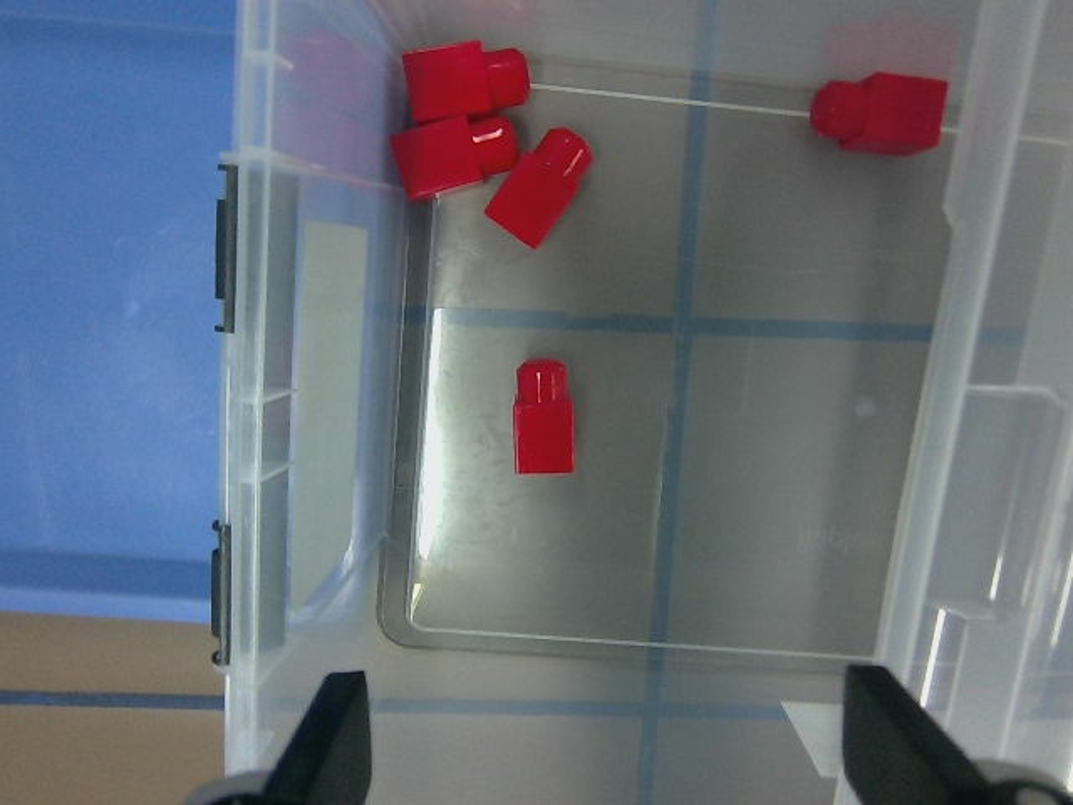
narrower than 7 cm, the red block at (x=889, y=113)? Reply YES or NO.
YES
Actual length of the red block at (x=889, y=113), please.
6.1 cm
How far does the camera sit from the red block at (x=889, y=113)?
37.6 cm
